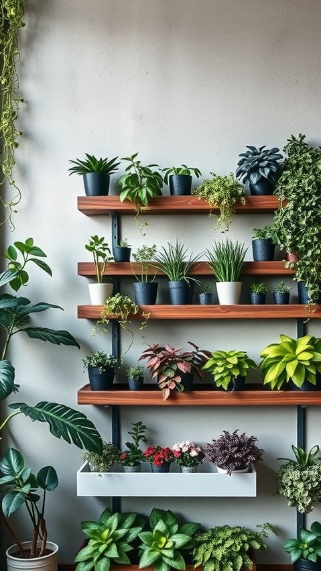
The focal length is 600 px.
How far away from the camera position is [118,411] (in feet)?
10.2

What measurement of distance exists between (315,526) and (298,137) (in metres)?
1.95

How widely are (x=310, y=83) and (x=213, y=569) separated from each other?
7.97 ft

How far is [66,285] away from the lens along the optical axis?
3.17 metres

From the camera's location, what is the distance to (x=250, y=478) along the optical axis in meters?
2.81

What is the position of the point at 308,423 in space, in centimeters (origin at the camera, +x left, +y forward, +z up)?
(-76, 306, -71)

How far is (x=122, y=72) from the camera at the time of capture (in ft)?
10.4

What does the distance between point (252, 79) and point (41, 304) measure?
1577 mm

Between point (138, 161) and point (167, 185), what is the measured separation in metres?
0.19

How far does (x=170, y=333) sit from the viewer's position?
3.12 metres

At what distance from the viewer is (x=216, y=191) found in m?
2.87

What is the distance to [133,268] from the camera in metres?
2.97

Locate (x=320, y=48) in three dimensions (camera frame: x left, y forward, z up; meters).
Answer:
(-0.82, 3.10, 1.21)

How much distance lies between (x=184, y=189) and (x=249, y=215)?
14.8 inches

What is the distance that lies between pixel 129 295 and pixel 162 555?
128cm

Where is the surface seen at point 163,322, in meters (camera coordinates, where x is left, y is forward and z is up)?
(-0.02, 3.12, -0.19)

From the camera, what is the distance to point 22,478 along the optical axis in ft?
9.12

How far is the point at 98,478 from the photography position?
2844 millimetres
